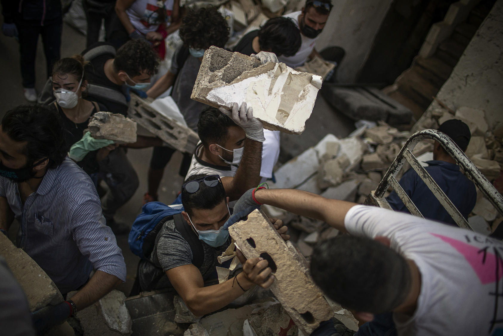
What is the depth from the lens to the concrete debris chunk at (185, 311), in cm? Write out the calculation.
Edges: (173, 297), (198, 320)
True span across the view ≈ 23.2 cm
Span in the image = √((198 − 173)² + (320 − 297)²) = 34 px
Focal length ≈ 290 px
Depth = focal length × true span / span in the image = 290 × 23.2 / 34 = 197.9 cm
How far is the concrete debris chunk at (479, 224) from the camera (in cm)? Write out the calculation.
Edges: (472, 215), (487, 235)
True span across the view ≈ 30.5 cm
Span in the image = √((487 − 472)² + (235 − 215)²) = 25 px
Depth = focal length × true span / span in the image = 290 × 30.5 / 25 = 353.8 cm
